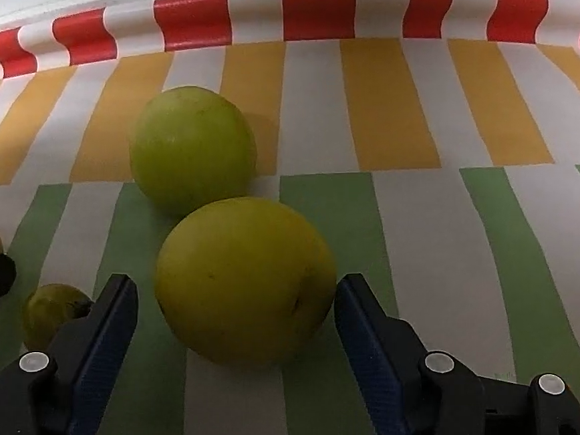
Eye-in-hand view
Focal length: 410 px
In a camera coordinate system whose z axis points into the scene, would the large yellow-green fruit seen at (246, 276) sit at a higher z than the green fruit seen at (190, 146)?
No
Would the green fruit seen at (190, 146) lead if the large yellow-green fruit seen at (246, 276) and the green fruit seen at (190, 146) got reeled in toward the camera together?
No
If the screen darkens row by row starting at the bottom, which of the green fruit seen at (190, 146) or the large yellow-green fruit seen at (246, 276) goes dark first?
The large yellow-green fruit
